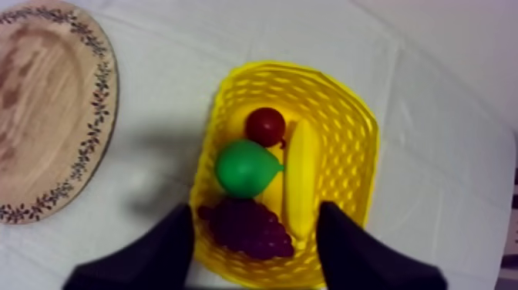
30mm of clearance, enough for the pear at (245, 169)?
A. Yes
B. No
B
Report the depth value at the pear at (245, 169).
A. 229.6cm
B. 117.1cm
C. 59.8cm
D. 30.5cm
D
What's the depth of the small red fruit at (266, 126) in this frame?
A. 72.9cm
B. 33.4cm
B
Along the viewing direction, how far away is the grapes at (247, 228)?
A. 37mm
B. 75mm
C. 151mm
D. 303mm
D
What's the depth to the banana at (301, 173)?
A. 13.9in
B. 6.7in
A
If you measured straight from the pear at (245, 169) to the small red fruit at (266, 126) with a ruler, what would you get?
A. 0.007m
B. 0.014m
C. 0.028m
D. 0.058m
D
